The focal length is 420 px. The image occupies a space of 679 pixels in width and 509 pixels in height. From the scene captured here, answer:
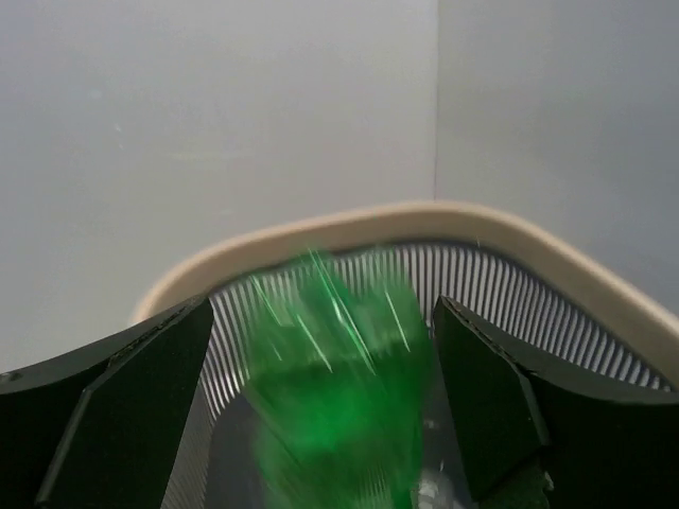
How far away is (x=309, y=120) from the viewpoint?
0.552 meters

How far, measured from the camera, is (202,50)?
18.95 inches

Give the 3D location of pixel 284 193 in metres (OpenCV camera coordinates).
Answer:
(-0.077, -0.095, 0.584)

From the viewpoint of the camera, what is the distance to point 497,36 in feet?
1.442

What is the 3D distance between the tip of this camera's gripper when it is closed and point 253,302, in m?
0.163

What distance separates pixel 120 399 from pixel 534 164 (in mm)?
435

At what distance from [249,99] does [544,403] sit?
523 millimetres

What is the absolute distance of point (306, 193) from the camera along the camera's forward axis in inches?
23.34

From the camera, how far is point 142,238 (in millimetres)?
551

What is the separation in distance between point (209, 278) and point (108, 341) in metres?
0.181

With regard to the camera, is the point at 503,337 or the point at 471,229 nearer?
the point at 503,337

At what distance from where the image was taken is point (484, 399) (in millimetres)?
101

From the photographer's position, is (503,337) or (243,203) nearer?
(503,337)

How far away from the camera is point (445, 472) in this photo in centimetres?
33.9

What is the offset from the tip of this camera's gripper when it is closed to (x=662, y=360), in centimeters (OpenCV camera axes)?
(15.0, 2.7, 3.3)

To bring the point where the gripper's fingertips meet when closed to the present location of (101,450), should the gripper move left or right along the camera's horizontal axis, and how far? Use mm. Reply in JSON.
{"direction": "left", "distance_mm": 42}

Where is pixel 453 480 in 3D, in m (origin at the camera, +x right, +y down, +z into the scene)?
(0.092, 0.177, 0.332)

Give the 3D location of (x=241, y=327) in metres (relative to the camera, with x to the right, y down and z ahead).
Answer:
(-0.071, 0.048, 0.301)

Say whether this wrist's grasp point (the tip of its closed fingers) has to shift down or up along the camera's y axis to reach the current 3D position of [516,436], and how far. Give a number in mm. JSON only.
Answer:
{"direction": "down", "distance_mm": 19}

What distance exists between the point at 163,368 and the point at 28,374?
36 mm

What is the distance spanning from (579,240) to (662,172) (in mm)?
97

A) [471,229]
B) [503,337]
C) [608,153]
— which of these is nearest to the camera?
[503,337]

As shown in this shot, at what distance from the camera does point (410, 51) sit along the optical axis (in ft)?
1.808

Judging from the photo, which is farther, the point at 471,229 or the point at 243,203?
the point at 243,203

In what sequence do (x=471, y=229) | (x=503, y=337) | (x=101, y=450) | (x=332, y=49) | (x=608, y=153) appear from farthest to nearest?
(x=332, y=49), (x=608, y=153), (x=471, y=229), (x=503, y=337), (x=101, y=450)

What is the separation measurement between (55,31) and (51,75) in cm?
4.6

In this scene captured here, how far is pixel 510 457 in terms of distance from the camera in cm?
8.6
